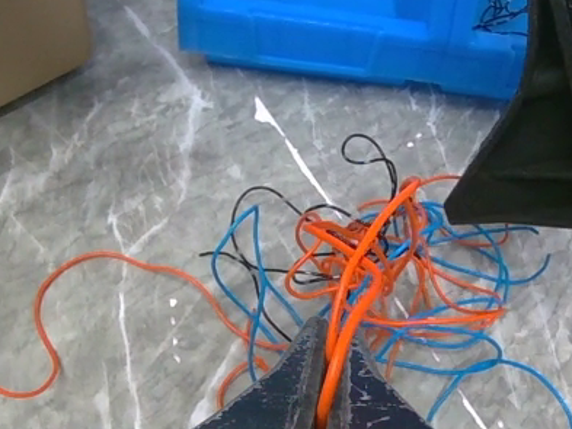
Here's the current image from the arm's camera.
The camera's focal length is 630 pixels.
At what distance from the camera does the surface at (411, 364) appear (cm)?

29.7 centimeters

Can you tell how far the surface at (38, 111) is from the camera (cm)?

37.4 centimeters

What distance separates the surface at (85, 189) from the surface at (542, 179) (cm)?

23.0 centimeters

